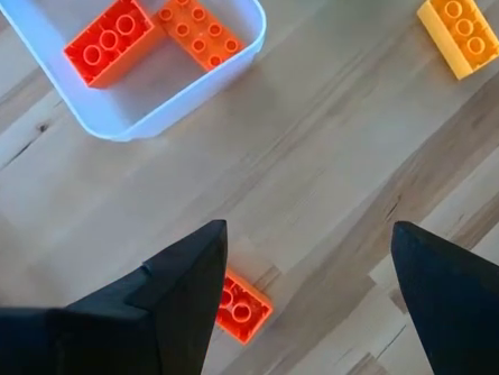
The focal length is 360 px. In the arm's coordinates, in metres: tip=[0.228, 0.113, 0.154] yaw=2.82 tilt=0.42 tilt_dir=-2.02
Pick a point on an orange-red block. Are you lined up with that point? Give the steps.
Orange-red block: pixel (239, 303)
Spot straight below the gripper: (284, 217)
Error right in the image ≈ -0.032 m
Error up in the image ≈ -0.059 m
Image right, in the arm's axes = (cos(yaw), sin(yaw)) = (cos(2.82), sin(2.82)) = (-0.949, 0.316)
Image up, in the arm's axes = (-sin(yaw), cos(yaw)) = (-0.316, -0.949)
Move = error right * image right + error up * image up = -0.032 * (-0.949, 0.316) + (-0.059) * (-0.316, -0.949) = (0.049, 0.046) m
Target = tip + move = (0.228, 0.113) + (0.049, 0.046) = (0.277, 0.159) m
Distance to move = sqrt(0.049^2 + 0.046^2) = 0.067 m
Lined up (within 0.02 m)? 0.067 >= 0.02, so no
